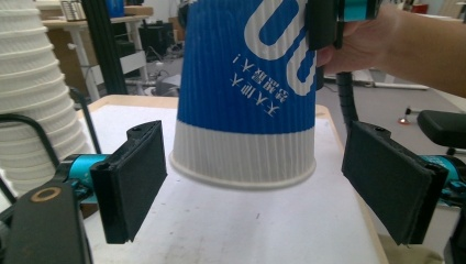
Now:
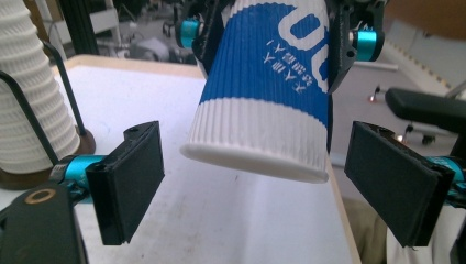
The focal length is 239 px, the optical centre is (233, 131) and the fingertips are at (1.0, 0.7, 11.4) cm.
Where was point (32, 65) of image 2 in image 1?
[58, 110]
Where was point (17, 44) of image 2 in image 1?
[44, 92]
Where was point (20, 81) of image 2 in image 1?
[45, 126]
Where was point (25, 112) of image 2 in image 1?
[49, 154]
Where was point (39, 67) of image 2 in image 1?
[64, 111]
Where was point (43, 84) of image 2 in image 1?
[67, 126]
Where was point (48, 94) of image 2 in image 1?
[72, 135]
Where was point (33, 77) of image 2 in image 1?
[58, 121]
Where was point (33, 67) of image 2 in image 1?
[59, 112]
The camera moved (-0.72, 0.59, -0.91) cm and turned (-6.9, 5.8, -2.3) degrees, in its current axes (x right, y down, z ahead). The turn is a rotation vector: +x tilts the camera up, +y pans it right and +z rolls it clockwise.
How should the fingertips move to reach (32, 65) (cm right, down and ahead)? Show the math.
Match in image 1: (58, 110)
Lens distortion: small
With the camera's turn undone = (58, 110) rotated by (6.9, -5.8, 2.3) degrees = (15, 69)
Shift in x = 15 - 32 = -17 px
Pixels from centre = 15 - 233 = -218 px
Depth = (focal length * move right - pixels from centre * move ahead) / shift = (239 * (-0.72) - (-218) * (-0.91)) / (-17) = (-172.08 - 198.38) / (-17) = -370.46 / (-17) = 21.8 cm
Right of the camera ≈ -18.5 cm
Down from the camera ≈ -6.1 cm
From the fingertips = (right, down, depth) - fingertips = (-18.5, -6.1, 21.8) - (1.0, 0.7, 11.4) = (-19.5, -6.8, 10.4) cm
Would the fingertips close on that exact spot? no
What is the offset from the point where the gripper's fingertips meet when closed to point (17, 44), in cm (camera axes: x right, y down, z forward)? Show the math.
Match in image 1: (44, 92)
Lens distortion: small
With the camera's turn undone = (44, 92) rotated by (6.9, -5.8, 2.3) degrees = (-3, 47)
Shift in x = -3 - 17 = -20 px
Pixels from centre = -3 - 233 = -236 px
Depth = (focal length * move right - pixels from centre * move ahead) / shift = (239 * (-0.72) - (-236) * (-0.91)) / (-20) = (-172.08 - 214.76) / (-20) = -386.84 / (-20) = 19.3 cm
Right of the camera ≈ -17.6 cm
Down from the camera ≈ -7.1 cm
From the fingertips = (right, down, depth) - fingertips = (-17.6, -7.1, 19.3) - (1.0, 0.7, 11.4) = (-18.6, -7.8, 7.9) cm
Would the fingertips close on that exact spot? no
